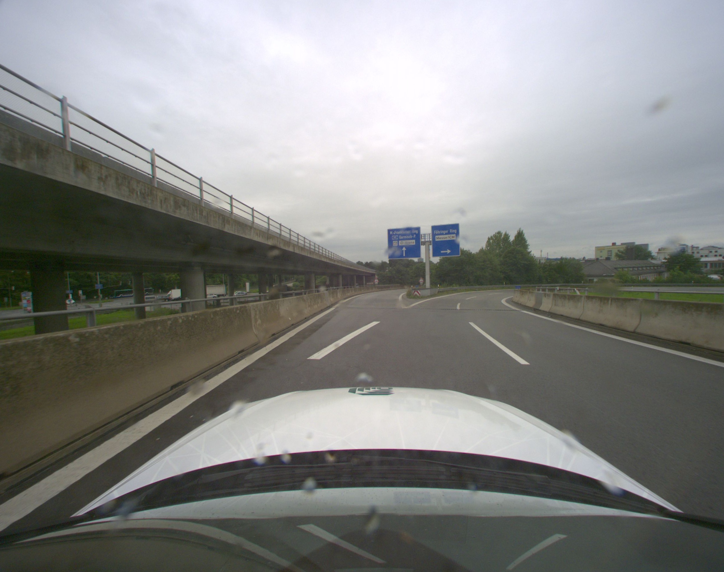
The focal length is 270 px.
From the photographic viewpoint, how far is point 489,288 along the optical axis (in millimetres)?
48776

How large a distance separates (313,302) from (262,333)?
7.23m

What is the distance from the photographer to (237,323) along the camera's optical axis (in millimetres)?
6173

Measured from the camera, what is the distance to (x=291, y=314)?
10.4 m

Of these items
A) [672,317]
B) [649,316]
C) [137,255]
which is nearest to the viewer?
[672,317]

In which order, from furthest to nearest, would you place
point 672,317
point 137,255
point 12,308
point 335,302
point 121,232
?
1. point 12,308
2. point 335,302
3. point 137,255
4. point 121,232
5. point 672,317

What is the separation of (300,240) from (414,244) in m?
18.4

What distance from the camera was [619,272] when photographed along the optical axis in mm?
66456

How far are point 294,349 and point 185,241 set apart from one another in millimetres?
9167

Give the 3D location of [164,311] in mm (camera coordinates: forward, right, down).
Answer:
(54987, -41082, 5509)

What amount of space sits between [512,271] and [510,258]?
2.99 metres

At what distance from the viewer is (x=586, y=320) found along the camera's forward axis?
10486 mm

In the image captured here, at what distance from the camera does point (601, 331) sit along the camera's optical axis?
8.50 metres

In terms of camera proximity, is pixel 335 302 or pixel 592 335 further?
pixel 335 302

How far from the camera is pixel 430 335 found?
7989 mm

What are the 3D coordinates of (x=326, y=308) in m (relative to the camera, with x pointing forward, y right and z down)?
(17.56, -2.60, 1.54)

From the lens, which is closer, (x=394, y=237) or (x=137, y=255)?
(x=137, y=255)

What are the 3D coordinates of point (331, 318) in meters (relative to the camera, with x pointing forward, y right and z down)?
(12.41, -1.62, 1.55)

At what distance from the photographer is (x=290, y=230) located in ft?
71.7

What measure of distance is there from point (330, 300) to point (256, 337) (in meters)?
13.2

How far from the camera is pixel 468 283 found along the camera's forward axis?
4999cm

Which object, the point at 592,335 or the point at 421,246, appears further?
the point at 421,246

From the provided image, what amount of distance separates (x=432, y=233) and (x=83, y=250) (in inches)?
1338
